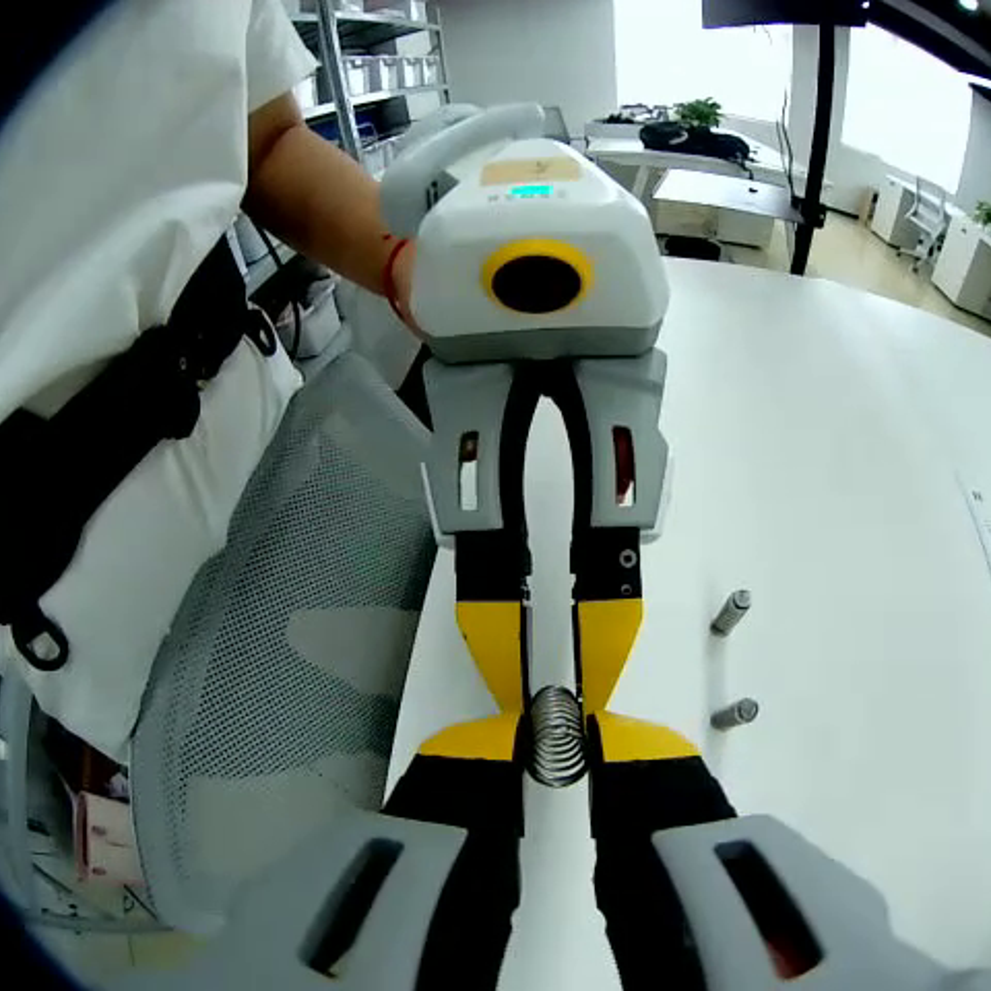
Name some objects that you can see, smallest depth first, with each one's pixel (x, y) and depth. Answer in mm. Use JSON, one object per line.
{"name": "small metal cylinder", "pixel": [744, 711], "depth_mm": 218}
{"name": "gray mesh chair", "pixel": [271, 700], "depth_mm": 226}
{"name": "small metal cylinder", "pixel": [738, 603], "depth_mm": 256}
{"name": "white desk", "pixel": [690, 203], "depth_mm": 637}
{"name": "white desk", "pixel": [659, 162], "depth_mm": 1461}

